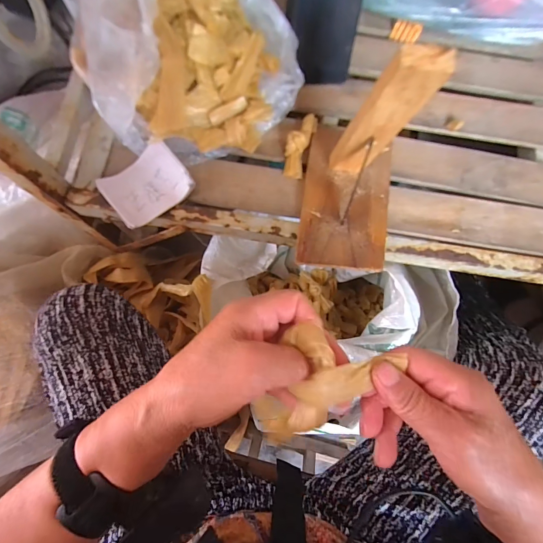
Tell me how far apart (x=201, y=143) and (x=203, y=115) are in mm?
39

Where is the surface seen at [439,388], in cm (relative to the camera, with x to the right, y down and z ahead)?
(10.5, 7.3, 20.3)

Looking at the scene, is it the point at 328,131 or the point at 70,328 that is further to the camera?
the point at 328,131

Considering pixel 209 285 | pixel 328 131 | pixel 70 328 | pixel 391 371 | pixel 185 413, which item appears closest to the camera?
pixel 185 413

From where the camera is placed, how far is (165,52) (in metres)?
0.361

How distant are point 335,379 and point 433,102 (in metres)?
0.427

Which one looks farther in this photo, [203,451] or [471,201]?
[471,201]

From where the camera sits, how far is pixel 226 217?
387 millimetres

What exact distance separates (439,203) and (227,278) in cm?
30.1

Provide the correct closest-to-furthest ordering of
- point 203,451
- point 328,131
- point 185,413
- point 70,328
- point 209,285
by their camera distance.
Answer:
1. point 185,413
2. point 70,328
3. point 203,451
4. point 328,131
5. point 209,285

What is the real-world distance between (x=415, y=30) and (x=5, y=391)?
0.765 m

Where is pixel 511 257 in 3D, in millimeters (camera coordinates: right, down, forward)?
(289, -16, 397)

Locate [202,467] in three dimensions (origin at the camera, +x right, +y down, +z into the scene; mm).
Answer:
(-78, 221, 356)

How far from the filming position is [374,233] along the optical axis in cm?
38.3

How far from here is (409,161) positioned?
426mm

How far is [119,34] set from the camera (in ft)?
1.106

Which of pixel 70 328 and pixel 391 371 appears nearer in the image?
pixel 391 371

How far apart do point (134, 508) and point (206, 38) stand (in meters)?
0.460

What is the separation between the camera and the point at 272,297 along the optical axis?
21.1 cm

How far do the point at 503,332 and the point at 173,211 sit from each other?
47.1 cm

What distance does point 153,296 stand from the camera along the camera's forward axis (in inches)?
23.12

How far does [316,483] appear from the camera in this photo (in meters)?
0.383

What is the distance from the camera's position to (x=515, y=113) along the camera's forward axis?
17.93 inches
